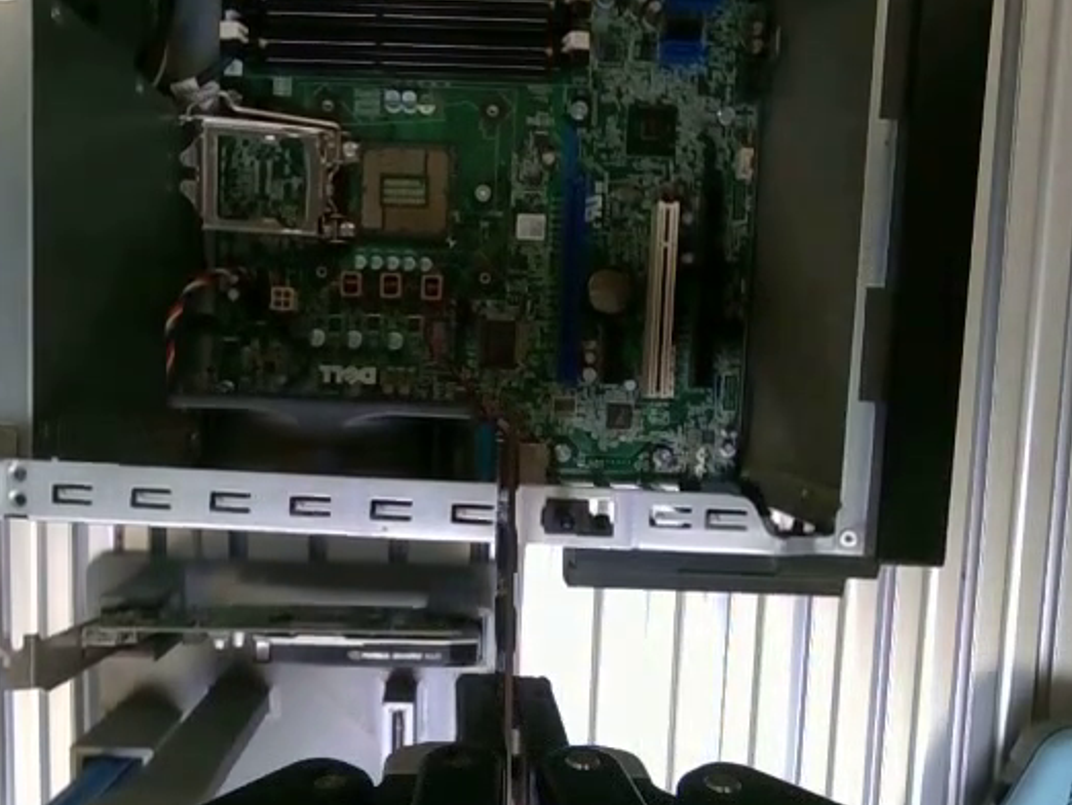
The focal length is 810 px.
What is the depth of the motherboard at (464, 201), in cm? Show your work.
Actual size ≈ 24.6 cm
Edges: (197, 183), (753, 222)
Apparent size = √((753 − 197)² + (222 − 183)²) = 557 px
Depth = focal length × actual size / apparent size = 810 × 24.6 / 557 = 35.8 cm
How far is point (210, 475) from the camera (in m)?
0.220
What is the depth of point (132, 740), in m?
0.369
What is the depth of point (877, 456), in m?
0.221
